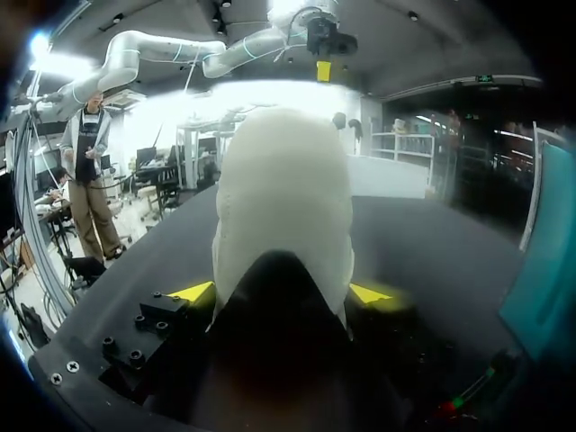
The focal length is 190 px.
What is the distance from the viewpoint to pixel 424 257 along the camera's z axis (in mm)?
177

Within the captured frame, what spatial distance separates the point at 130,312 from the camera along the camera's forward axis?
100mm

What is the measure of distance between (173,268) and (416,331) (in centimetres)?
19.7

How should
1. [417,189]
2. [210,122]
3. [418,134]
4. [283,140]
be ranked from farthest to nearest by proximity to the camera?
[418,134]
[210,122]
[417,189]
[283,140]

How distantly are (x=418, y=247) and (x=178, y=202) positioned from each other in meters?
2.089

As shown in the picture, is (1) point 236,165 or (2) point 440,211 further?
(2) point 440,211

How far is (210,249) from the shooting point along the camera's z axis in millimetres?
202

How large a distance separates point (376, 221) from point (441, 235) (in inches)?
4.80

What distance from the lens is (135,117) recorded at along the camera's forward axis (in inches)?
136.80

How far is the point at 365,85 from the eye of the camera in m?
3.969

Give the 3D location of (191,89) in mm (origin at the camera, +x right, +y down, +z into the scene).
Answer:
(-2279, -3234, 3564)

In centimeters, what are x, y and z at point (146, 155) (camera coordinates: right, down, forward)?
(-355.9, -165.3, 385.4)

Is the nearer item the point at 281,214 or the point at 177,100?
the point at 281,214

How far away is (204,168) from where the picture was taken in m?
3.649

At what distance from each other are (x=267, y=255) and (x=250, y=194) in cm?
2.3

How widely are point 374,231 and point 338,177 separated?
21.2 centimetres

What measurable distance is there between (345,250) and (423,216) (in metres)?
0.352

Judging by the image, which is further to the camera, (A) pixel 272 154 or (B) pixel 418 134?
(B) pixel 418 134

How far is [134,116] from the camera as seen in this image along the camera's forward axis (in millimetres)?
3459

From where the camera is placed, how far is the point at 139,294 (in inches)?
4.75

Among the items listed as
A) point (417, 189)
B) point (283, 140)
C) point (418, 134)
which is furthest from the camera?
point (418, 134)

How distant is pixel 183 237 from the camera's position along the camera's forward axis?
0.230 metres

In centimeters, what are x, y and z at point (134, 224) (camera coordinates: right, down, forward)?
(-210.0, 9.0, 211.2)
